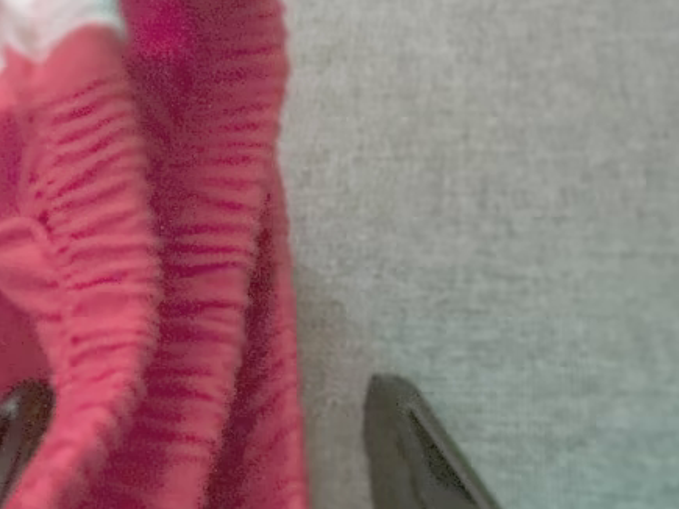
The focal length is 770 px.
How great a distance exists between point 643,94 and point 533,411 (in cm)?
6.7

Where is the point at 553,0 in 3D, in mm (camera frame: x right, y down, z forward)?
(41, -50, 169)

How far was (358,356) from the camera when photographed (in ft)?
0.363

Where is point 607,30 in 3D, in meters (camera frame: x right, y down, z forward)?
(0.049, -0.041, 0.159)

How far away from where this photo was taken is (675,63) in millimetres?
148

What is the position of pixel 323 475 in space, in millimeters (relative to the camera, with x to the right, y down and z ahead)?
(-2, 29, 99)

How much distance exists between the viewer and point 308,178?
0.139m

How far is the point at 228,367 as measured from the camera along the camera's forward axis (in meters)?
0.091

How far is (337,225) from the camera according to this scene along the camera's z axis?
129 mm

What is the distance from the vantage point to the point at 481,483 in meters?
0.088

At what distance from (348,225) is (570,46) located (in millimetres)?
59

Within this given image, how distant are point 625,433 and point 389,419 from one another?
2.8 centimetres

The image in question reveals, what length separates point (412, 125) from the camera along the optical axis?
14.5 centimetres

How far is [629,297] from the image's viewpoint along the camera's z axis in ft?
0.369

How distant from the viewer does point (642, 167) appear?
0.427 ft

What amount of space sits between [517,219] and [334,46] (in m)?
0.064
